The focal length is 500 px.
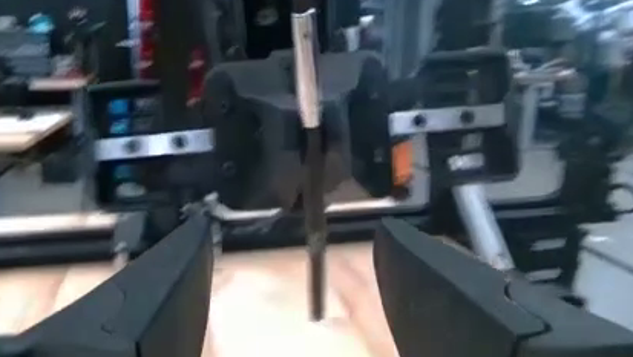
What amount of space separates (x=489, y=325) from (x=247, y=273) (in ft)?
1.635

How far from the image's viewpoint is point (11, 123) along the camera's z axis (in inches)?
71.48

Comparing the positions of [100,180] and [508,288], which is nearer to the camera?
[508,288]

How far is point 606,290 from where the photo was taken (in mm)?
2362

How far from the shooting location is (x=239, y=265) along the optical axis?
0.565 m

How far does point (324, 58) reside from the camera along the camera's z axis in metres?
0.194

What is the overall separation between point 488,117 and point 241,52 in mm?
111

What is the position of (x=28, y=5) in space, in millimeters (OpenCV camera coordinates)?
(-2121, -1276, 3346)

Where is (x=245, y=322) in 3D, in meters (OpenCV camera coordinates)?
(-0.066, 0.131, 0.453)

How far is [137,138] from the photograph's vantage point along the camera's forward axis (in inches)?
7.91

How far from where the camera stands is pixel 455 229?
67.1cm

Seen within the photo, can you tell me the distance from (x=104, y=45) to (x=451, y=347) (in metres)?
3.819

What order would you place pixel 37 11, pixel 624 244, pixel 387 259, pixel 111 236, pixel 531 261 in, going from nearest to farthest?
pixel 387 259 → pixel 111 236 → pixel 531 261 → pixel 624 244 → pixel 37 11

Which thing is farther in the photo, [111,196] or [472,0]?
[472,0]

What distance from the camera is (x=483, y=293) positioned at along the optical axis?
0.242ft

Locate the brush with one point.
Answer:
[313, 183]

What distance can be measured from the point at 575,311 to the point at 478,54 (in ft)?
0.560

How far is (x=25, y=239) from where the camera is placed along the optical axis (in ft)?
1.820
